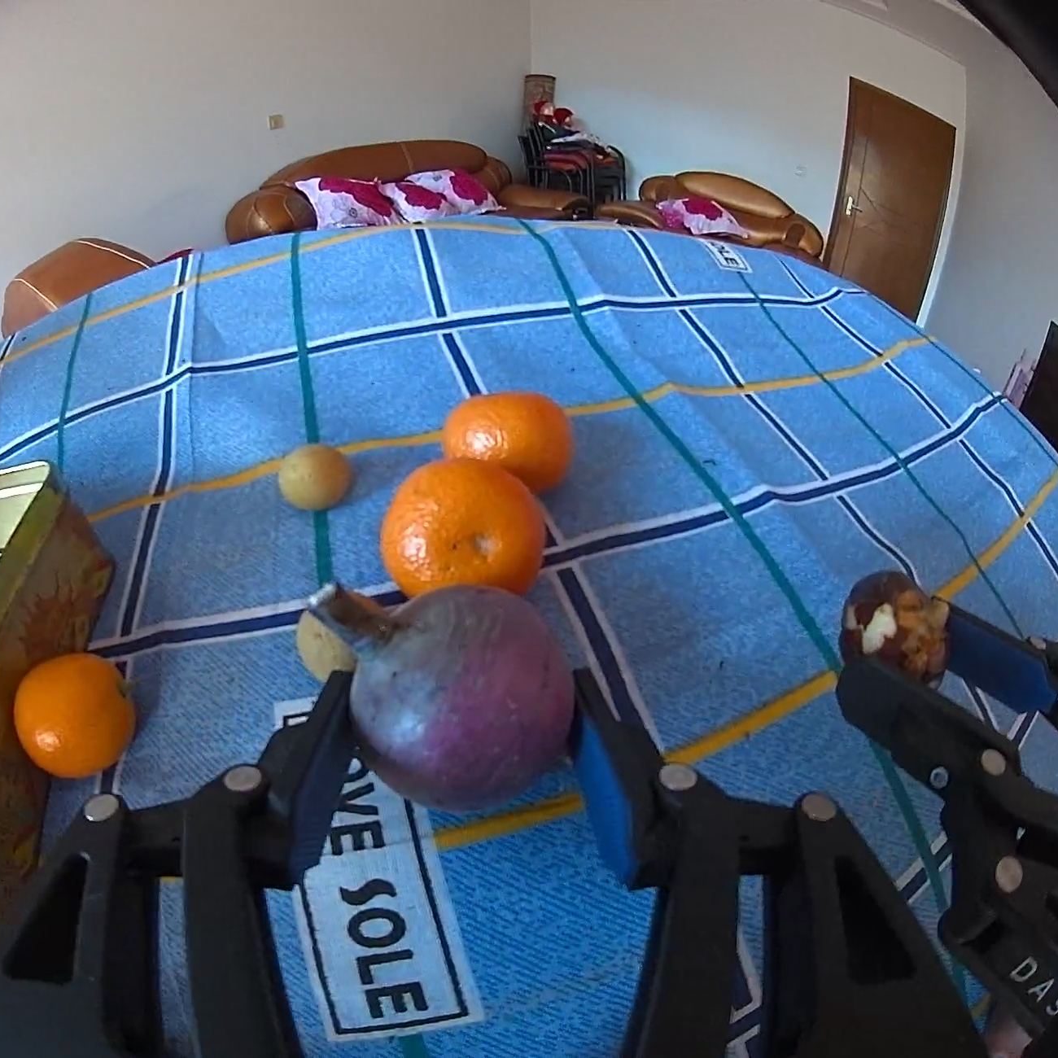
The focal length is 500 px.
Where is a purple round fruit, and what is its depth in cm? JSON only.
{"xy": [463, 701], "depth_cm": 8.7}
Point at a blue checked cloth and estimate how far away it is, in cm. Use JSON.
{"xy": [719, 456], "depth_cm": 19.3}
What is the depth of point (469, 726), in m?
0.085
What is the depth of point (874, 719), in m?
0.081
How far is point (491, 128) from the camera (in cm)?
260.7
